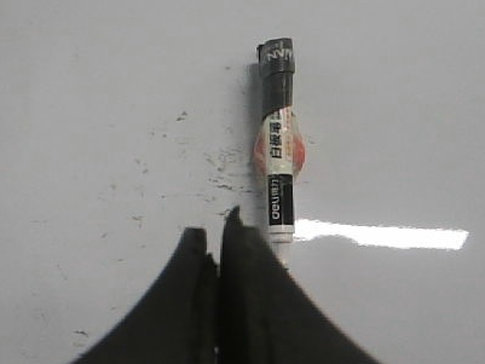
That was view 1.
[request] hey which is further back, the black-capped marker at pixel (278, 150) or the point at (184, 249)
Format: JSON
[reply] {"value": "black-capped marker at pixel (278, 150)"}
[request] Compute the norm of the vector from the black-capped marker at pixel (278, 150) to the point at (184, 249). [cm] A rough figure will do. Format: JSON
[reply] {"value_cm": 22}
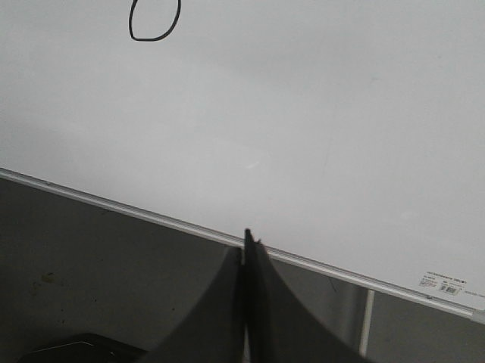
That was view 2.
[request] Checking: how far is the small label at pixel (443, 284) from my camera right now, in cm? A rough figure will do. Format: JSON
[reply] {"value_cm": 46}
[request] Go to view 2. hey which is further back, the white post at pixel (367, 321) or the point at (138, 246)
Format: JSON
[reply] {"value": "point at (138, 246)"}
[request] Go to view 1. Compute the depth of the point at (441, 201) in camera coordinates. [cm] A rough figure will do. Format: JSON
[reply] {"value_cm": 36}
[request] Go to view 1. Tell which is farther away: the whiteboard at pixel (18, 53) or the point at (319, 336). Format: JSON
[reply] {"value": "whiteboard at pixel (18, 53)"}
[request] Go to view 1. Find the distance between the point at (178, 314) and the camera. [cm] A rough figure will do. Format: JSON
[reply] {"value_cm": 9}
